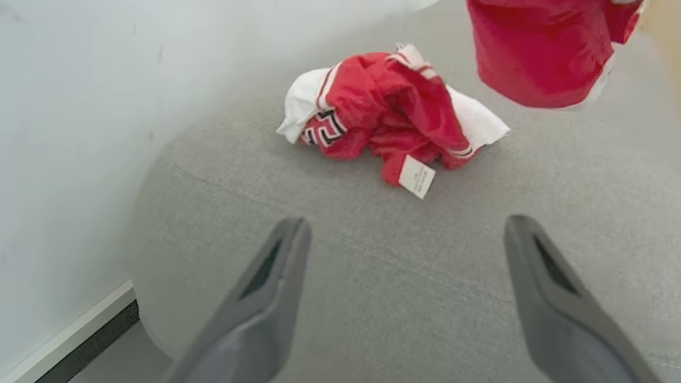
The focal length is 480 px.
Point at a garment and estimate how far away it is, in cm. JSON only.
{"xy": [376, 105], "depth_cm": 38.8}
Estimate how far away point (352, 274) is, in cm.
38.3
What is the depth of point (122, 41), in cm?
50.2
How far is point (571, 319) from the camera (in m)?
0.073
